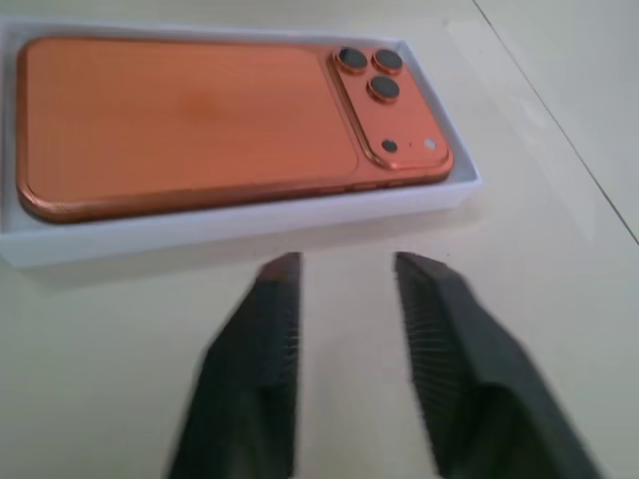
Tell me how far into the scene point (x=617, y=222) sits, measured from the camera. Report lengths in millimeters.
232mm
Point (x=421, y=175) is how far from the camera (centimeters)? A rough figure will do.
18cm
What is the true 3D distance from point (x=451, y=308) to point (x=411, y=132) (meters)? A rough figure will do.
0.13m
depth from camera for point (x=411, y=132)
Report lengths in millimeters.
186mm
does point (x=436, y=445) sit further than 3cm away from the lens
yes
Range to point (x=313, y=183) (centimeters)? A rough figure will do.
15cm
